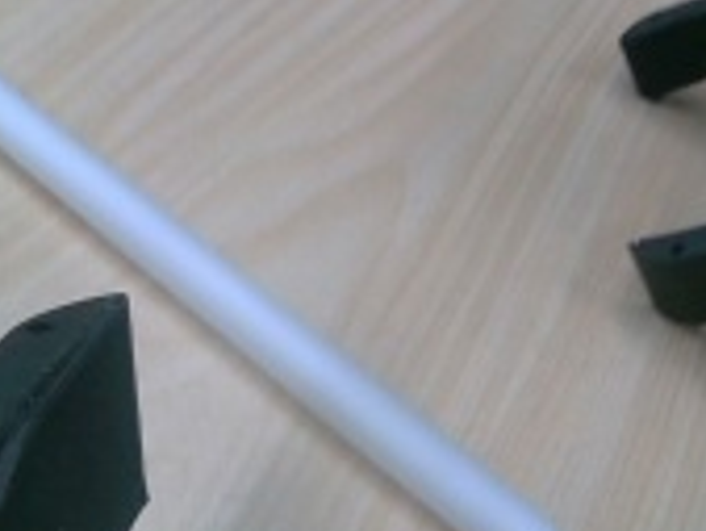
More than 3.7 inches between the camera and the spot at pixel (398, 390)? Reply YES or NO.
YES
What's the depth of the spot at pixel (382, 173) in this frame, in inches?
8.5 inches
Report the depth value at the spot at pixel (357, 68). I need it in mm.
240 millimeters
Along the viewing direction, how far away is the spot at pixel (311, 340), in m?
0.168 meters
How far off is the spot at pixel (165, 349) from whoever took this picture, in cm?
17.0 centimeters
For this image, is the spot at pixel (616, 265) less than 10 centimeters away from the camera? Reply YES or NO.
NO
